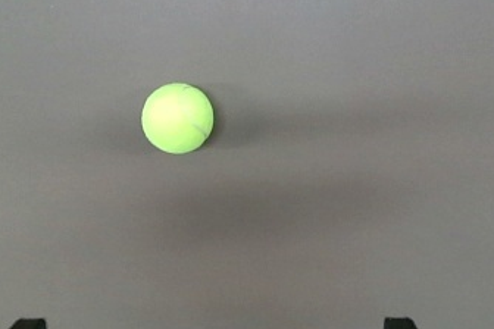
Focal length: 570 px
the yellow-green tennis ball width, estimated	6.5 cm
